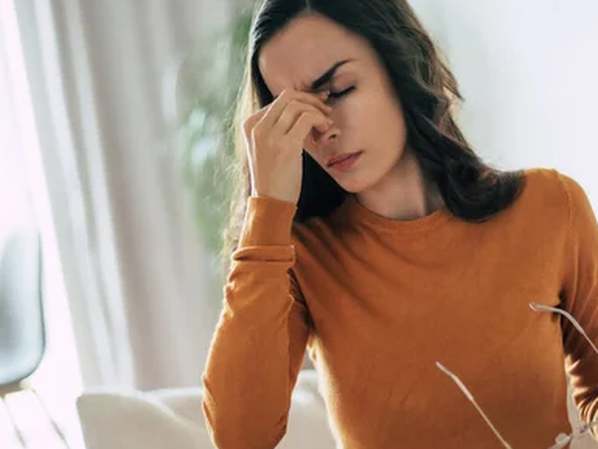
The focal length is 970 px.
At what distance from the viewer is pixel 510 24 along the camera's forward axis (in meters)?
2.67

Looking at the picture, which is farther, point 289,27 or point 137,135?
point 137,135

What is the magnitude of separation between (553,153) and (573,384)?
1.40 meters

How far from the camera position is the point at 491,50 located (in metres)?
2.81

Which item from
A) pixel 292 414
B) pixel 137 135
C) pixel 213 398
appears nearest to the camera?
pixel 213 398

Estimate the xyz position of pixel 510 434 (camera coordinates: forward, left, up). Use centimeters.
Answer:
(112, -24, -24)

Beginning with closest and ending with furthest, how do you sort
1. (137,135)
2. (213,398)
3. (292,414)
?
(213,398)
(292,414)
(137,135)

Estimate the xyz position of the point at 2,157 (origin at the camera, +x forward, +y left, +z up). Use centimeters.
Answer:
(434, 131, 30)

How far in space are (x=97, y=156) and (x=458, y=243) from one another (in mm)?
2629

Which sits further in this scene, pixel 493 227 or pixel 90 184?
pixel 90 184

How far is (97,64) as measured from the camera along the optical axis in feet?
11.8

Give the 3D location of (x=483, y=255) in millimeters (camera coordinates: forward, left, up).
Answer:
(1171, -223, -37)

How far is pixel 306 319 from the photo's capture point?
1.21 m

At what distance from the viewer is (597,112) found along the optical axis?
91.9 inches

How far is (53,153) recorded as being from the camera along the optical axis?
3.68 meters

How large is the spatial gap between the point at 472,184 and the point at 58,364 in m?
3.53

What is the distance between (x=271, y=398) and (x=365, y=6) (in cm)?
48

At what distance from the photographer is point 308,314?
1.21 metres

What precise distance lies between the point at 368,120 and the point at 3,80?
10.3 ft

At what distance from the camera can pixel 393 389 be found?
1.12 metres

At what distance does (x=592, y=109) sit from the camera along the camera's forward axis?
235 centimetres

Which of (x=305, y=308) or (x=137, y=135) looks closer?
(x=305, y=308)

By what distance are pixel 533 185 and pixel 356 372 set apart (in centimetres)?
33
